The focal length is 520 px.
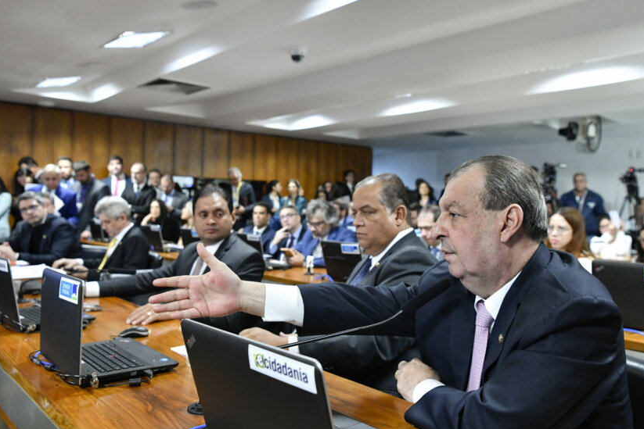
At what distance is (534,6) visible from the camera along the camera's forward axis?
4.22m

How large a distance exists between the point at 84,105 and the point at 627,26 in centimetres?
776

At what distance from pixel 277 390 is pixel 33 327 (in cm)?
165

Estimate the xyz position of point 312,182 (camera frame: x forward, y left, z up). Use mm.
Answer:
(12663, 231, 785)

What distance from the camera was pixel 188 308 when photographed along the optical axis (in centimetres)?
139

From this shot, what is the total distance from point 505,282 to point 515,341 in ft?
0.62

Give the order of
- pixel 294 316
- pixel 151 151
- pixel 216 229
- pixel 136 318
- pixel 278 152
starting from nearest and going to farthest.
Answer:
pixel 294 316 < pixel 136 318 < pixel 216 229 < pixel 151 151 < pixel 278 152

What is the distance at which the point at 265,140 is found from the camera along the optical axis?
11649 mm

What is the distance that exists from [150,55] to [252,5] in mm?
2076

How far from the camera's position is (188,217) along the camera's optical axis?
300 inches

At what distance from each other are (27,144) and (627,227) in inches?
456

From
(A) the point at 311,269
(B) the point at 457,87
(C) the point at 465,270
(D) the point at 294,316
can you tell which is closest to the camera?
(C) the point at 465,270

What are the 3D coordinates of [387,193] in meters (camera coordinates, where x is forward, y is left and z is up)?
(2.27, -0.29, 0.09)

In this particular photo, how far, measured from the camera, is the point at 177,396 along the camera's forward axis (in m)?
1.40

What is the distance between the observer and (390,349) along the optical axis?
1783mm

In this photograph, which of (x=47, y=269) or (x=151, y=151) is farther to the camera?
(x=151, y=151)

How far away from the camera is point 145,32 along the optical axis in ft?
16.2

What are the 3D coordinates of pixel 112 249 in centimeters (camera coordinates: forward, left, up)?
(366, 149, -25)

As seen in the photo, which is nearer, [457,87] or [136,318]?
[136,318]

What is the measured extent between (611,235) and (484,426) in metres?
5.46

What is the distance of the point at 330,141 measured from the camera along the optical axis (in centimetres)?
1275

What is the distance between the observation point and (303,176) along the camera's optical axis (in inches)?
489
